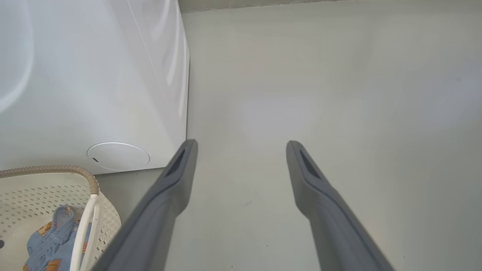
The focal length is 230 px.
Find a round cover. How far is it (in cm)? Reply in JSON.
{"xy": [119, 156], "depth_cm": 40.6}
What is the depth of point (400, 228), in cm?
37.7
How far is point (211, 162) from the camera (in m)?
0.479
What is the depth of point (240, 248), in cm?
37.2
